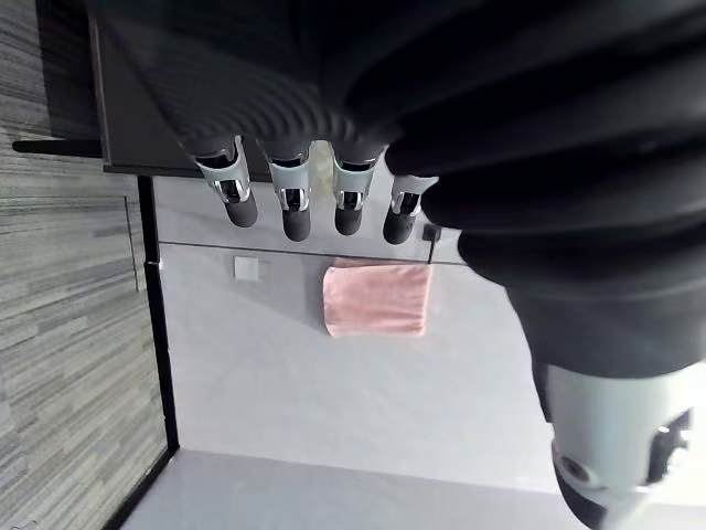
- the spot at pixel (x=293, y=322) distance from viewpoint: 4.1 ft.
- 3D distance between the spot at pixel (x=271, y=39) and the spot at pixel (x=311, y=342): 4.1 ft.
- closer: the spot at pixel (x=577, y=282) or the pink cloth: The spot at pixel (x=577, y=282).
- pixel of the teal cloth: No teal cloth in view.
